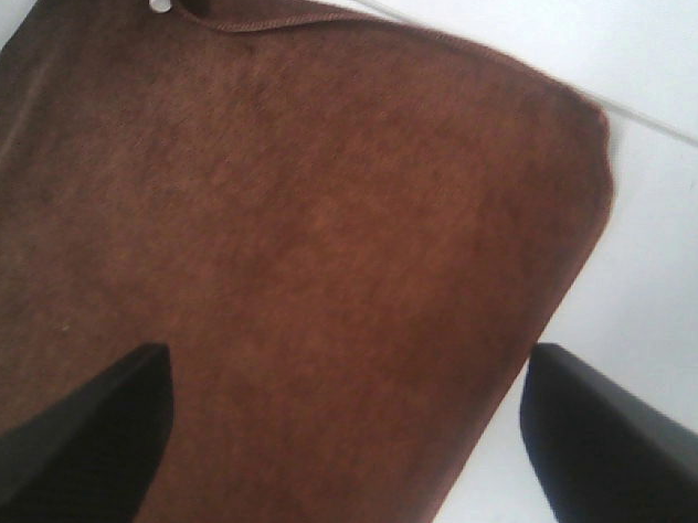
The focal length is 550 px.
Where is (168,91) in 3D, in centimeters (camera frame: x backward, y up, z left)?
(-29.5, 9.2, 9.7)

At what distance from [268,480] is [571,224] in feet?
0.59

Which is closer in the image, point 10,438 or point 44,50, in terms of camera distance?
point 10,438

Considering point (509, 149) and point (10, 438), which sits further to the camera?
point (509, 149)

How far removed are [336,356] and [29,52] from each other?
244mm

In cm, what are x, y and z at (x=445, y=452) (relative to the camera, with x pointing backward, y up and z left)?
(-24.8, -8.4, -4.2)

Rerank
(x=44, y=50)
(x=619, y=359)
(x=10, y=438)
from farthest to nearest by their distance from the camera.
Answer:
(x=44, y=50) → (x=619, y=359) → (x=10, y=438)

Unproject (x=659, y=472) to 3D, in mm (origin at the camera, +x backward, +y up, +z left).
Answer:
(-75, -28, -41)

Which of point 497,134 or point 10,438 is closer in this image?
point 10,438

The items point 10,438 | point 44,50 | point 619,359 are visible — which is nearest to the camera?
point 10,438

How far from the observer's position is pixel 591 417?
0.09 metres

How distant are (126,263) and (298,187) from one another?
98mm

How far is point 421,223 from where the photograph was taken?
261 millimetres

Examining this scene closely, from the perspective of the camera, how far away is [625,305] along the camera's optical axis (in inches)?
9.53

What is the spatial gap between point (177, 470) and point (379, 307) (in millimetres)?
124

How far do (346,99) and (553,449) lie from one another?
0.683 feet

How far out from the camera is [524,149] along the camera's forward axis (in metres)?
0.26

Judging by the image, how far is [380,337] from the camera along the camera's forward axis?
258 millimetres

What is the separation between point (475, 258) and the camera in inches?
10.00

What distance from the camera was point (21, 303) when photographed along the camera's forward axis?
11.59 inches

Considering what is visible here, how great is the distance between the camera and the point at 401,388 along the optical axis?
0.25 meters

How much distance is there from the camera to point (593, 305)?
245 mm

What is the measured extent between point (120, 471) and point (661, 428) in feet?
0.29
